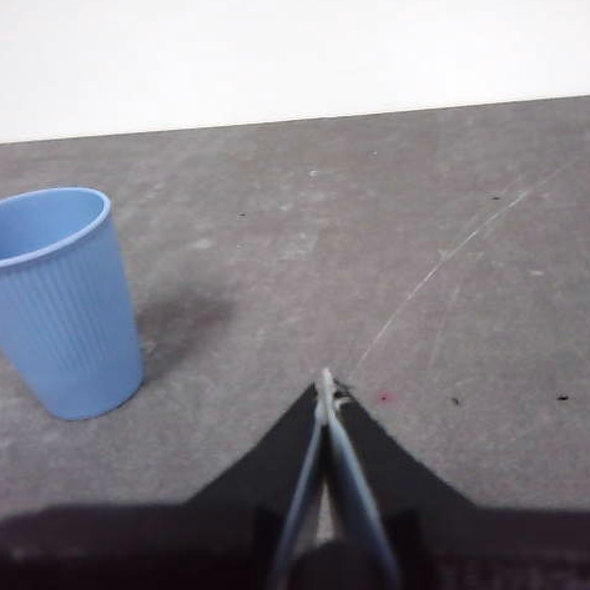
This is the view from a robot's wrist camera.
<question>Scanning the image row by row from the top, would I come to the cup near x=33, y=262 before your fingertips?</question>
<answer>yes</answer>
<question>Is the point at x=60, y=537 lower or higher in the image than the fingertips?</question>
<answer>lower</answer>
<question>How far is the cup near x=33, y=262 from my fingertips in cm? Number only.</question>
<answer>17.3</answer>
